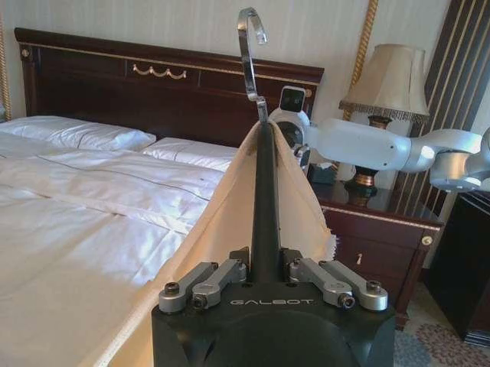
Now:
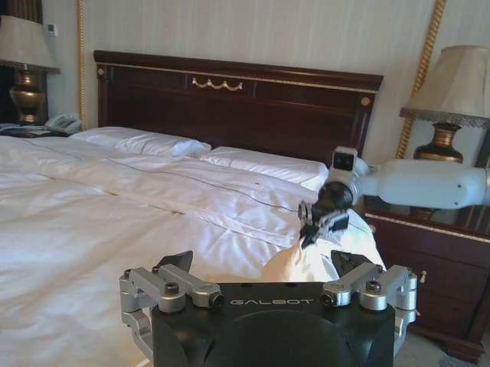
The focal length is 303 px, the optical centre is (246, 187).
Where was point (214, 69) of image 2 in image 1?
[156, 56]
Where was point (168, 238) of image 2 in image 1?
[107, 244]
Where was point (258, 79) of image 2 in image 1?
[203, 68]
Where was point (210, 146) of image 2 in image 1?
[156, 137]
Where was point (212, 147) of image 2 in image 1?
[157, 139]
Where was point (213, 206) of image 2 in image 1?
[155, 206]
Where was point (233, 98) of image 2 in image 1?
[177, 86]
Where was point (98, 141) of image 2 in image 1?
[27, 133]
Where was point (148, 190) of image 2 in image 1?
[85, 191]
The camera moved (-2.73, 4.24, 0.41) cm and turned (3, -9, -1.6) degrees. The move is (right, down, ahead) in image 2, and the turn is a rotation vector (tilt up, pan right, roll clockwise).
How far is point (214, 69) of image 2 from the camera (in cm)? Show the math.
In image 1: (156, 56)
Lens distortion: small
Without the rotation = (156, 56) rotated by (-3, 9, 1.6) degrees = (210, 77)
Parallax in y = 77 − 69 = 8 px, too small to triangulate
Depth by eye ≈ 192.5 cm
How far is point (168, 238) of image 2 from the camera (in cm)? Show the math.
In image 1: (107, 244)
Lens distortion: small
Without the rotation = (107, 244) rotated by (-3, 9, 1.6) degrees = (158, 254)
Parallax in y = 254 − 238 = 16 px
Pixels from centre = 254 − 187 = 67 px
Depth = (focal length × move down − pixels from centre × move ahead) / parallax = (303 × 4.24 − 67 × 0.41) / 16 = (1284.72 − 27.47) / 16 = 1257.25 / 16 = 78.6 cm
